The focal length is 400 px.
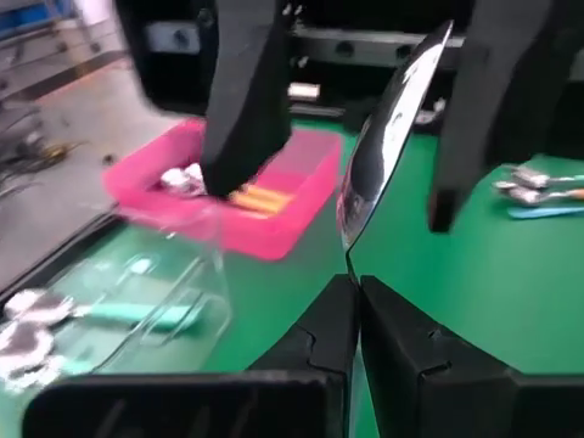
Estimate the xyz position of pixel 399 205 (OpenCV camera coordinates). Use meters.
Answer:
(0.136, -0.017, 0.487)

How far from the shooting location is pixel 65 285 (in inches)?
17.65

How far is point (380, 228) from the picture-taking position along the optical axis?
0.458 metres

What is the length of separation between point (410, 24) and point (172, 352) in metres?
0.330

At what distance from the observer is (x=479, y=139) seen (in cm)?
7.1

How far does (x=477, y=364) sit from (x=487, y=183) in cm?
50.0

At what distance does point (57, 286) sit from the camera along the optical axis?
448 mm

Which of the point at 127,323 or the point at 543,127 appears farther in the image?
the point at 127,323

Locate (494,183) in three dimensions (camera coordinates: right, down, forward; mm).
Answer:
(264, -47, 495)

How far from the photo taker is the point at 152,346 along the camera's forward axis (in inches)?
14.45

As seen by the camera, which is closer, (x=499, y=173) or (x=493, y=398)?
(x=493, y=398)

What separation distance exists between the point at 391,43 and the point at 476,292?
1.008 feet

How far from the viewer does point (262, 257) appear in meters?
0.438

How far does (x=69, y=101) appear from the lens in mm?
3463

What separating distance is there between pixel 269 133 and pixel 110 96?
3826mm

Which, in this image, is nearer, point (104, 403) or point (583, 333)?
point (104, 403)

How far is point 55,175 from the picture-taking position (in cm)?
251.1

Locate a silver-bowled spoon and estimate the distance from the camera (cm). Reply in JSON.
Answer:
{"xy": [380, 146], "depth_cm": 8.8}
